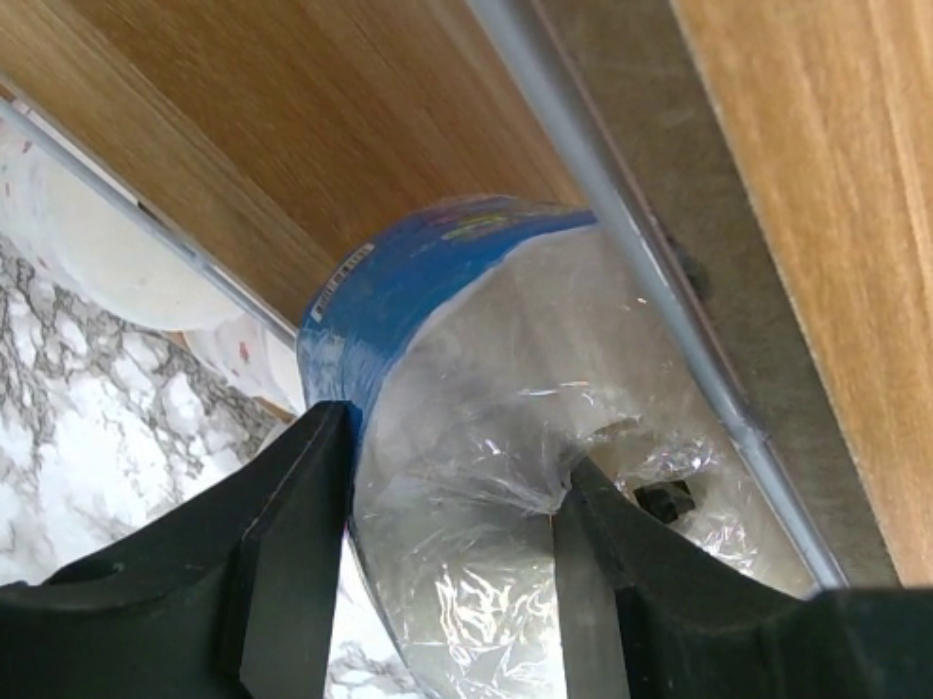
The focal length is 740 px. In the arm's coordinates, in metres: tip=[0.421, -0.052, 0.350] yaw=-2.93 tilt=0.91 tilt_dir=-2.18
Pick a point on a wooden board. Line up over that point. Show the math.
Wooden board: at (892, 55)
Where the gripper would land: (120, 303)
Error right in the picture ≈ -0.024 m (measured in the arm's xy plane; from this camera angle, the point appears right of the landing spot)
Error up in the picture ≈ 0.069 m
Picture right, in the arm's axes = (cos(yaw), sin(yaw)) = (cos(-2.93), sin(-2.93)) = (-0.978, -0.210)
Picture up, in the arm's axes = (-sin(yaw), cos(yaw)) = (0.210, -0.978)
Move = error right × picture right + error up × picture up = -0.024 × (-0.978, -0.210) + 0.069 × (0.210, -0.978) = (0.038, -0.062) m
Target = tip + move = (0.421, -0.052) + (0.038, -0.062) = (0.459, -0.114) m
Distance to move = √(0.038² + (-0.062)²) = 0.073 m
Lined up already (within 0.02 m)? 0.073 ≥ 0.02, so no
